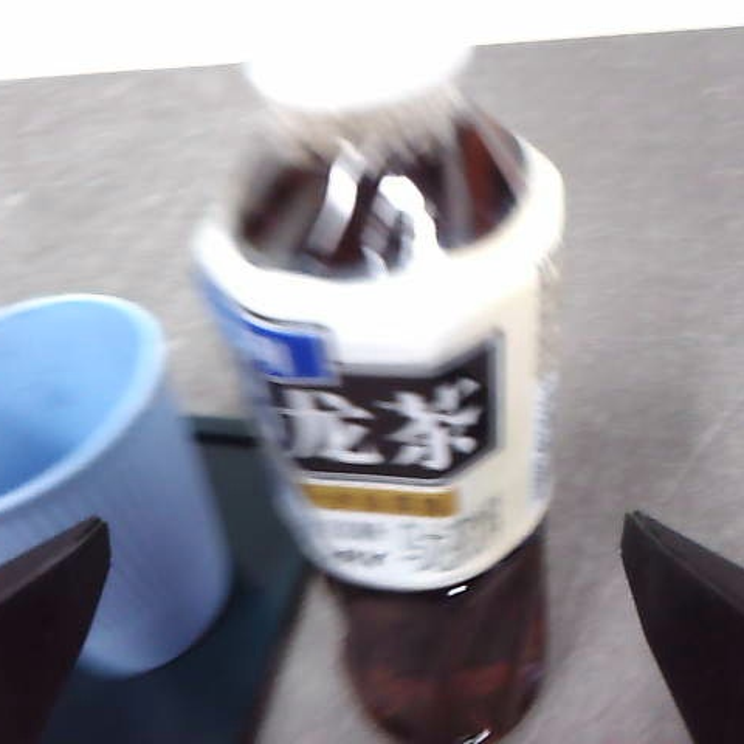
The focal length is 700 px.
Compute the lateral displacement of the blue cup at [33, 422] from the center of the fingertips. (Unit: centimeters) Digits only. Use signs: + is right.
-11.3
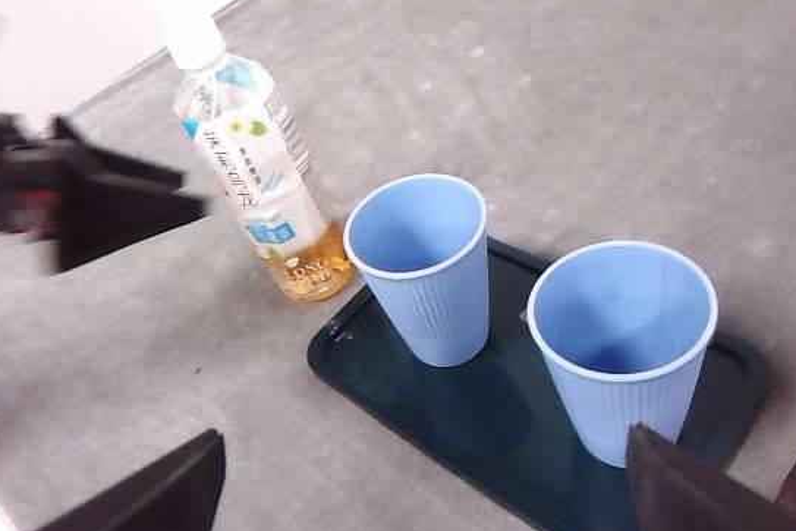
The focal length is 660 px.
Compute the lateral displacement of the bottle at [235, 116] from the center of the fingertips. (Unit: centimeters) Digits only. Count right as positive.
-11.0
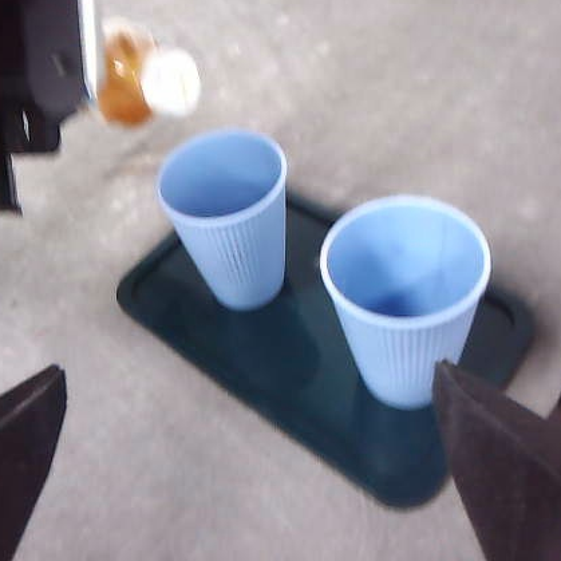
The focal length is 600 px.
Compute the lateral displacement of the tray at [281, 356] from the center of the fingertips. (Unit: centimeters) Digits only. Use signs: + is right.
2.2
